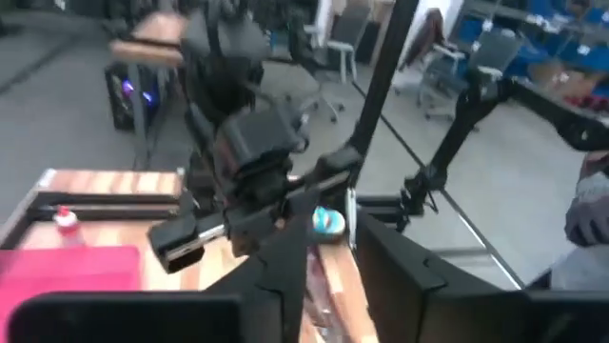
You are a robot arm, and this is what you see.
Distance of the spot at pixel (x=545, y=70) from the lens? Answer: Approx. 4.697 metres.
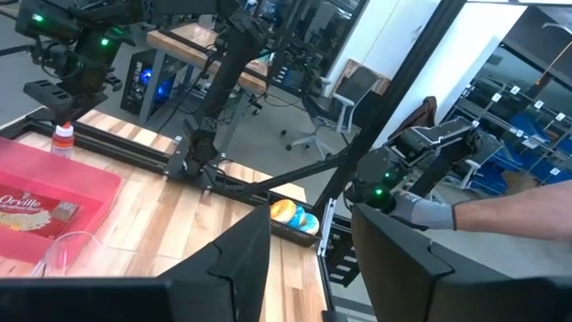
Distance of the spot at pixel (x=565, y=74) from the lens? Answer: Approx. 4.295 metres.
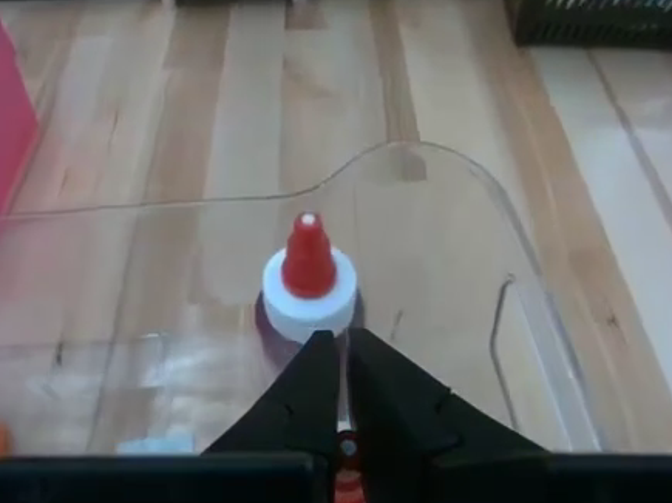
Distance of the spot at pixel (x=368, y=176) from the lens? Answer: Approx. 0.301 metres.
